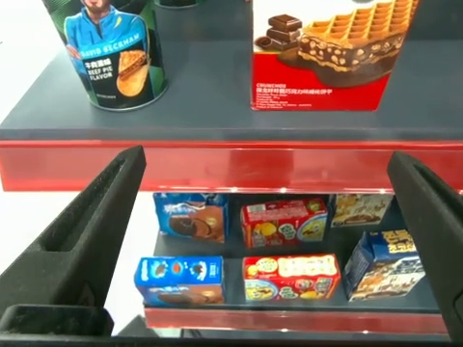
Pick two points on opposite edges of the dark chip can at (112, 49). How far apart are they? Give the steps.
Actual size ≈ 6.4 cm
Endpoints: (70, 58), (158, 41)
Size in pixels = sqrt((158 - 70)^2 + (58 - 41)^2) = 90 px
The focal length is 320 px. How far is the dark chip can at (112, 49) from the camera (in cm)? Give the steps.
Distance = focal length * actual size / size in pixels = 320 * 6.4 / 90 = 22.8 cm
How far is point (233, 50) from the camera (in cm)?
30.3
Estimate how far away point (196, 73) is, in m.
0.281
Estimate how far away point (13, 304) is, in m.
0.066
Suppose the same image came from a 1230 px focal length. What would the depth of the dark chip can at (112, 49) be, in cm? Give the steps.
Distance = focal length * actual size / size in pixels = 1230 * 6.4 / 90 = 87.5 cm
